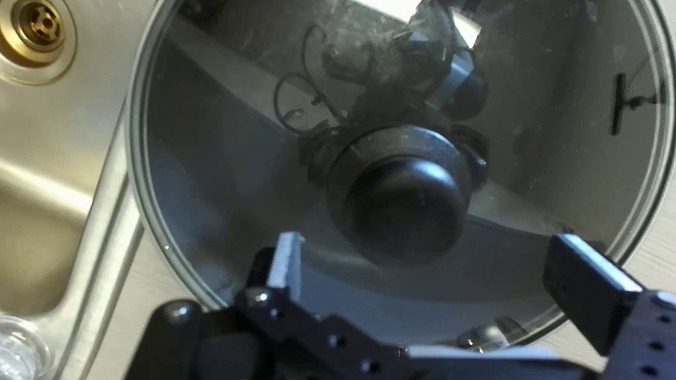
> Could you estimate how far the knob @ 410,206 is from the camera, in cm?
16.0
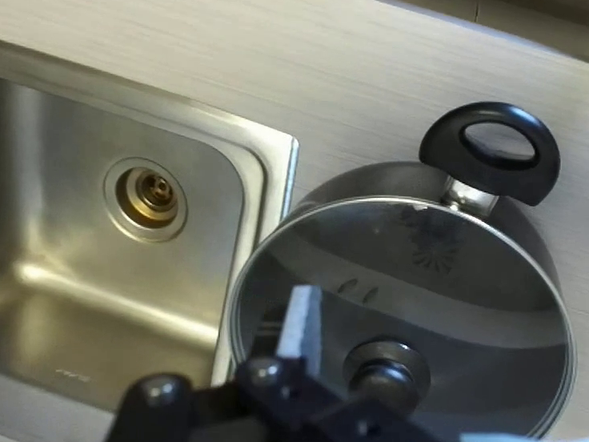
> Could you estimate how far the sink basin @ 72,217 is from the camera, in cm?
83.8
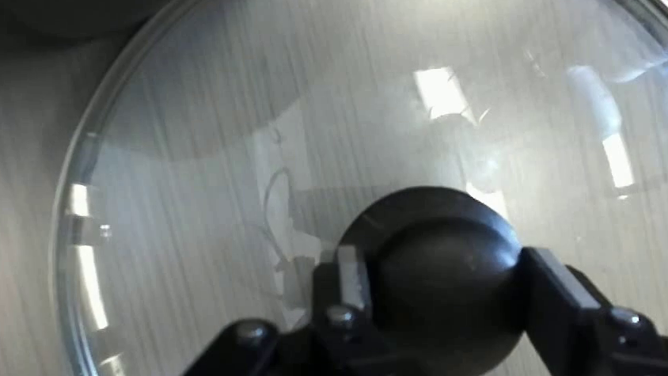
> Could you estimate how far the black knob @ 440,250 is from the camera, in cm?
15.0
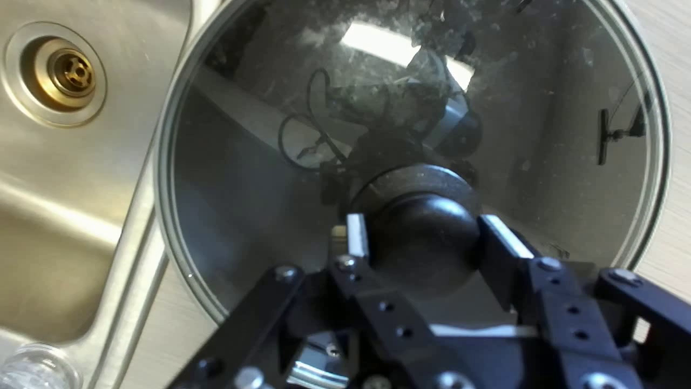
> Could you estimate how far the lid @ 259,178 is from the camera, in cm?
21.3
